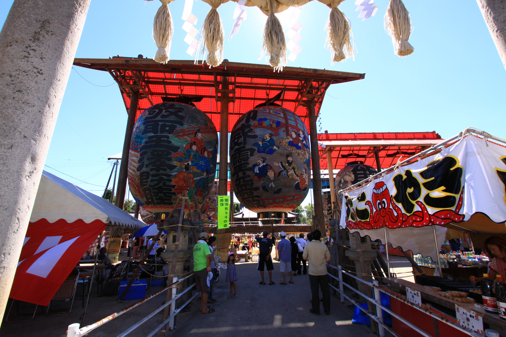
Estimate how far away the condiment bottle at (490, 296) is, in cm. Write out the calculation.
Edge pixels: (485, 274), (491, 313)
Actual span ≈ 33.5 cm
Apparent span = √((491 − 485)² + (313 − 274)²) = 39 px
Focal length ≈ 240 px
Distance from the camera = focal length × actual span / apparent span = 240 × 33.5 / 39 = 206.2 cm
